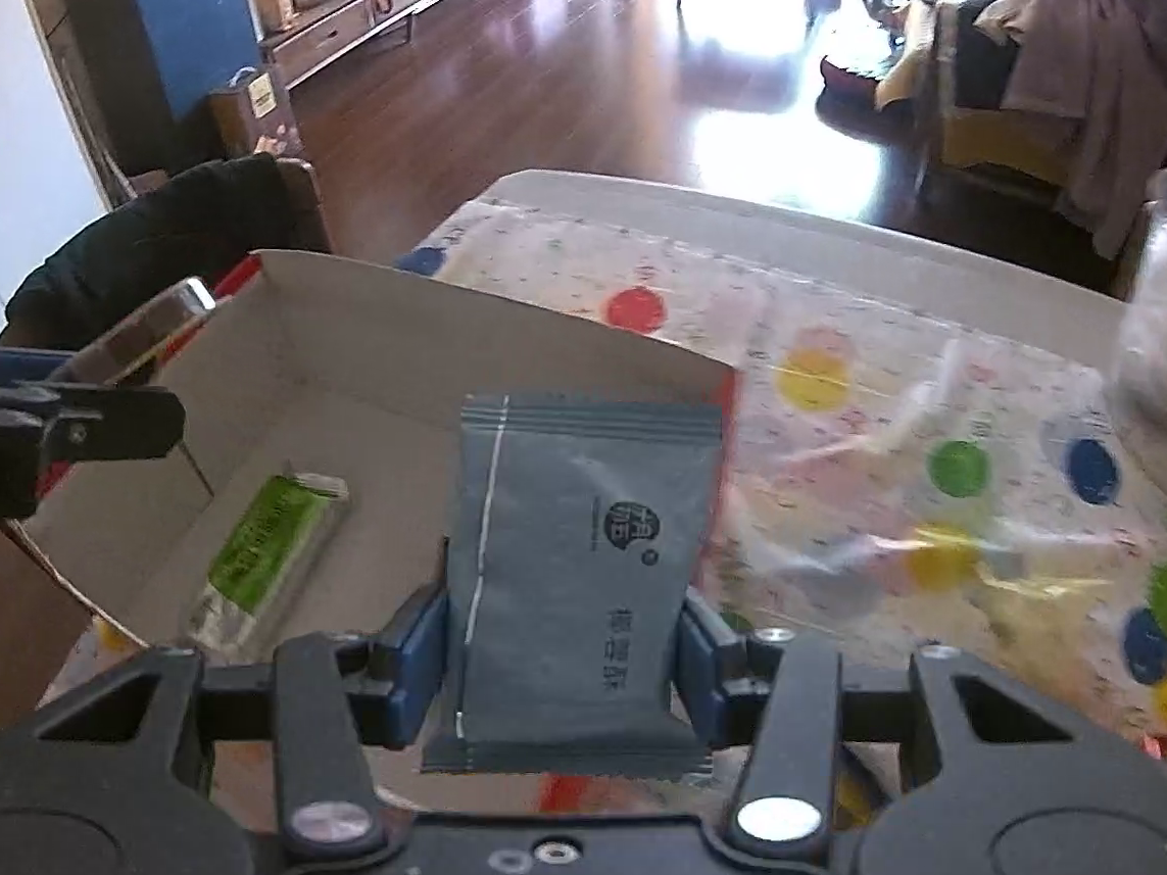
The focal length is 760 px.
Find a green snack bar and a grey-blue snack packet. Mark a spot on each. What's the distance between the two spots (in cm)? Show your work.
Green snack bar: at (270, 548), depth ≈ 37.4 cm
Grey-blue snack packet: at (586, 548), depth ≈ 13.2 cm
Difference across the image ≈ 16.1 cm
Depth difference = 37.4 - 13.2 = 24.2 cm
Distance = √(difference across the image² + depth difference²) = √(16.1² + 24.2²) = 29.1 cm
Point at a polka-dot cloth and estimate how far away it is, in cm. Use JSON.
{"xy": [933, 467], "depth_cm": 40.8}
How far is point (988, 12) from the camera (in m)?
1.389
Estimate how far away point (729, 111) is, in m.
2.363
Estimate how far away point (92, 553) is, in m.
0.341
